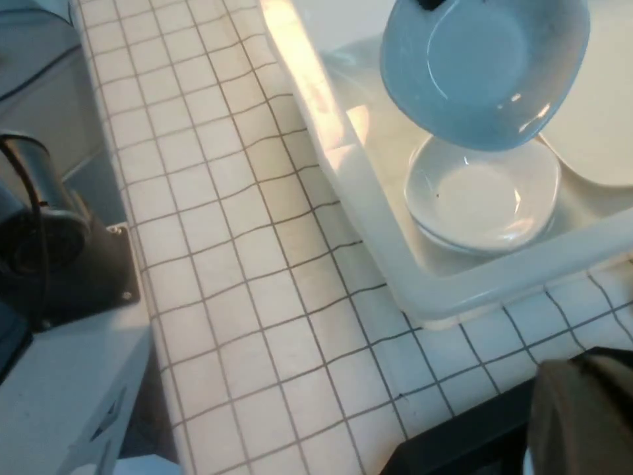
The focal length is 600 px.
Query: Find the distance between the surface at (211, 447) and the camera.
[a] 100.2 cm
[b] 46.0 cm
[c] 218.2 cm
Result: b
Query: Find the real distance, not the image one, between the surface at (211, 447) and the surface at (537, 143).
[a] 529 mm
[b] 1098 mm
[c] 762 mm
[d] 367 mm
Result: d
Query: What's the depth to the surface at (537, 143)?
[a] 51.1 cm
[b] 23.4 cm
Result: a
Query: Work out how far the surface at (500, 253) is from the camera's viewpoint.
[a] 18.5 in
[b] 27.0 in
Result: a
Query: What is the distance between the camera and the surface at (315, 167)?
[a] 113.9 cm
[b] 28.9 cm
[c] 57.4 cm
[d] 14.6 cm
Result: c
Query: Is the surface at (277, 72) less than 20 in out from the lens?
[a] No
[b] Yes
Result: a
